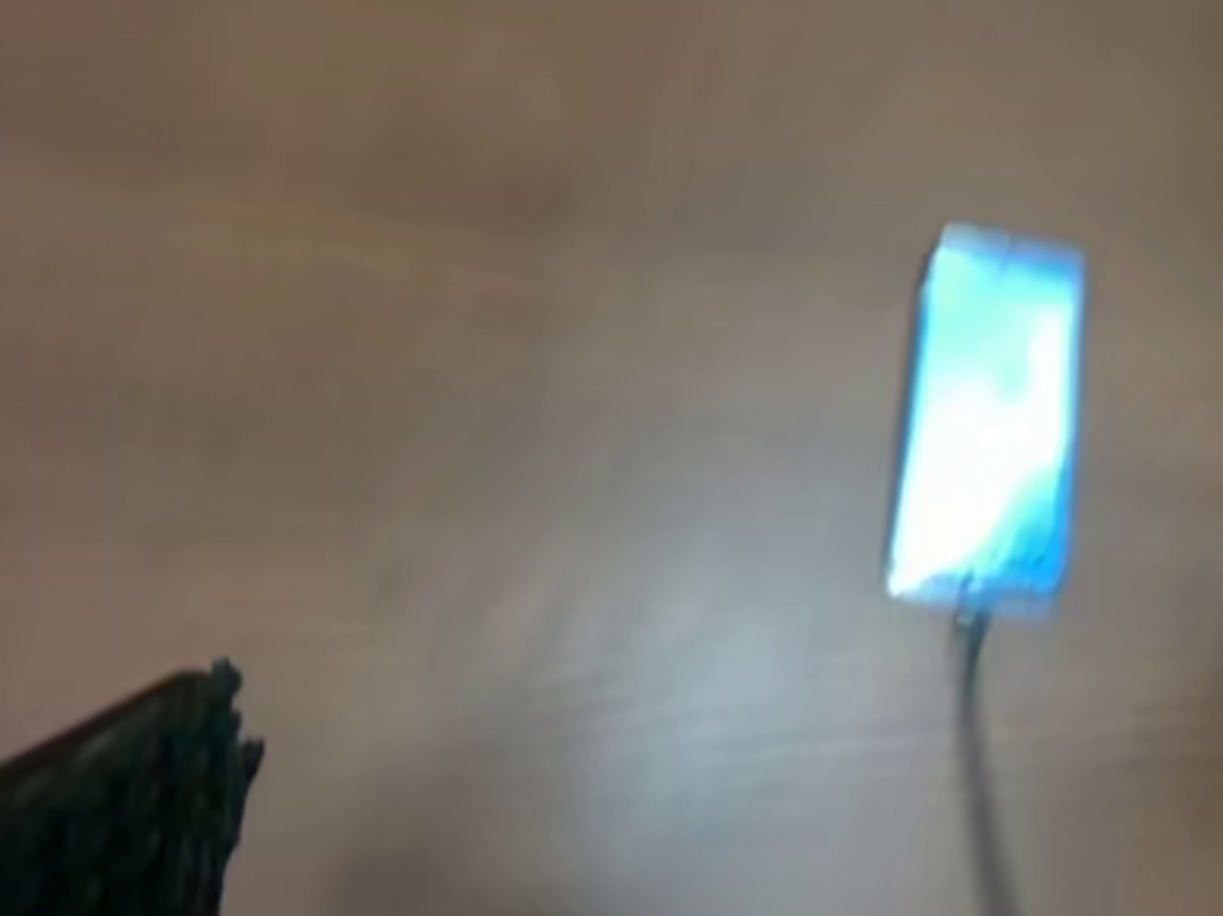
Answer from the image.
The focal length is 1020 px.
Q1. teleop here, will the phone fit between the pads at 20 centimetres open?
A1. Yes.

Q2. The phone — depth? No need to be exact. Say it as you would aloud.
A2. Forty-six centimetres.

